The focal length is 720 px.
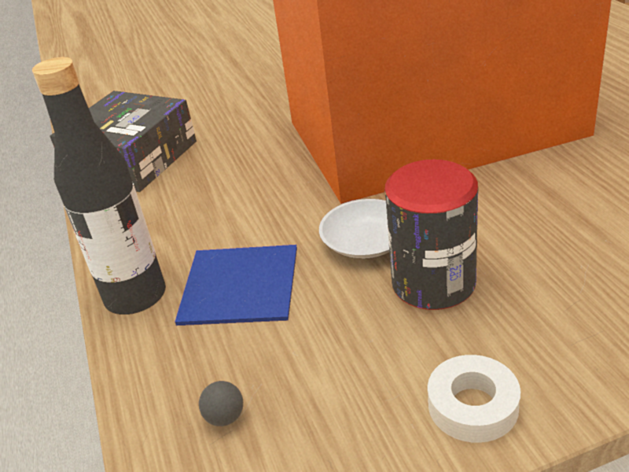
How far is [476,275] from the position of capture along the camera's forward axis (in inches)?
24.38

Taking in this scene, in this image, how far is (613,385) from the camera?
528 mm

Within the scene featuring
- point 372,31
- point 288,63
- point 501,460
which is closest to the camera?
point 501,460

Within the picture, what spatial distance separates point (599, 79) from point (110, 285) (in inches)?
21.37

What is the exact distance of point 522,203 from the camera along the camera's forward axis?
2.360ft

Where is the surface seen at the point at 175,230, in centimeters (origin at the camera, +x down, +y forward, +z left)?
(-0.5, 75.4, 14.6)

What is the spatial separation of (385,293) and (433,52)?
0.782 ft

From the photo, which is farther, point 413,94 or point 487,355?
point 413,94

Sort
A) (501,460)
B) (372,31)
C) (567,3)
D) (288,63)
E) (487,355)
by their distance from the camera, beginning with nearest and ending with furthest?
(501,460) → (487,355) → (372,31) → (567,3) → (288,63)

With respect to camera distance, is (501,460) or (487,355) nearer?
(501,460)

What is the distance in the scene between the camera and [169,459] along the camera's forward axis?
0.52 meters

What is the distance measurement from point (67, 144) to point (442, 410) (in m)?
0.35

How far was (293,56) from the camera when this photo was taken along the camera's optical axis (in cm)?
78.9

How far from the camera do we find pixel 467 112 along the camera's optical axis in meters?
0.74

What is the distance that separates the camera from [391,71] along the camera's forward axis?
685mm

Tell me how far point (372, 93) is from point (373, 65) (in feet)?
0.09

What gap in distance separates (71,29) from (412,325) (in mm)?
981

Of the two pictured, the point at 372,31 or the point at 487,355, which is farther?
the point at 372,31

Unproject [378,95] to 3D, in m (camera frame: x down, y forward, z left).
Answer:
(-0.136, 0.696, -0.062)

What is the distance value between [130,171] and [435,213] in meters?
0.40

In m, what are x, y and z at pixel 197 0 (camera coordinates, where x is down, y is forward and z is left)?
(-0.442, 1.345, 0.219)

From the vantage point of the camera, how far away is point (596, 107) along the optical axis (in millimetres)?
782

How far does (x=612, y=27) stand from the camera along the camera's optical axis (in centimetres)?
102.6
